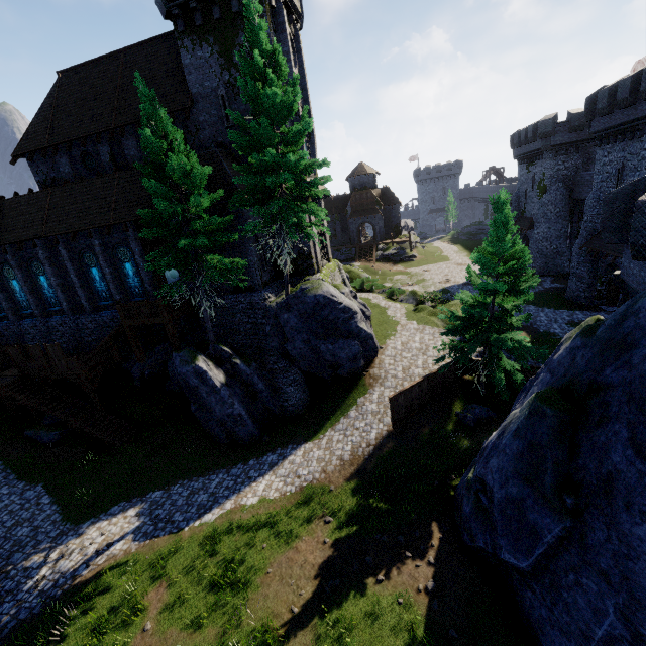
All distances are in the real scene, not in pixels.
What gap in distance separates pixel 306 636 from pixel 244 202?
58.1 ft

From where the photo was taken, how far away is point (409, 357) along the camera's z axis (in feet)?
71.3

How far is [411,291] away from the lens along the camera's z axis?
32500mm

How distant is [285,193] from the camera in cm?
1648

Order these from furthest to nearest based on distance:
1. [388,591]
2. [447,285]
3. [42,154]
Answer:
1. [447,285]
2. [42,154]
3. [388,591]

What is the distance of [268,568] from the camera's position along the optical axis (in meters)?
12.6

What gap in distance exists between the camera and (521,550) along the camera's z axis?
9.75 metres

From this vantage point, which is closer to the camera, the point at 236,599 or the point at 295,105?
the point at 236,599

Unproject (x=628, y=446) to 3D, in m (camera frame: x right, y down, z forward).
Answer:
(7.53, 3.05, 7.96)

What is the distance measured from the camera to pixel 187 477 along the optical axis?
17922 millimetres

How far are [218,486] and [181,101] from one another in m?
23.2

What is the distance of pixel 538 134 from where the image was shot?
118 feet

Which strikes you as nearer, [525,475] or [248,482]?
[525,475]

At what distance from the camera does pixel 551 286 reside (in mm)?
35625

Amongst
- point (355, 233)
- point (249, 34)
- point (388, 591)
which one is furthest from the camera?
point (355, 233)

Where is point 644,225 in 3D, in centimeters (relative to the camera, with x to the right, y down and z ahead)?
(919, -278, 923)

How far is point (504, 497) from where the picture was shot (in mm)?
10578

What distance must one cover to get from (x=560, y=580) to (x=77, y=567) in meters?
18.2

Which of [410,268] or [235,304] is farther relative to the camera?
[410,268]

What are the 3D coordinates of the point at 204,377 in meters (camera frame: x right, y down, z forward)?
(-6.67, 3.04, 18.16)

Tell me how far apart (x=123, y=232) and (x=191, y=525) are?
1834cm

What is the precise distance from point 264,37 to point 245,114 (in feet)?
21.7

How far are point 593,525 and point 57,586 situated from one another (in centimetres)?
1944
